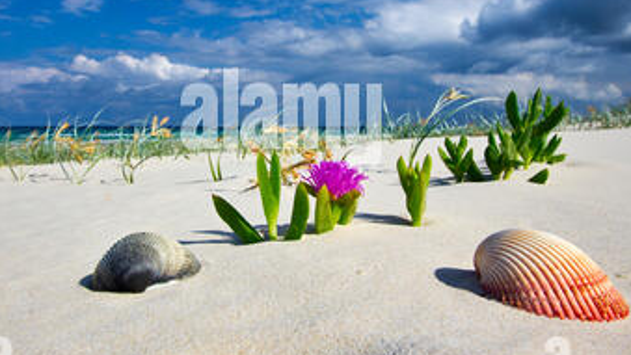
Please work out how wide the green succulent plant located at [268, 207] is. About 5.6 cm
Please work out how wide the green leaf located at [270, 192] is. About 1.2 cm
Given the seashell located at [546, 277] and the green succulent plant located at [268, 207], return the one farther from the camera. The green succulent plant
Compute the real length of the green leaf located at [270, 192]. About 5.6 cm
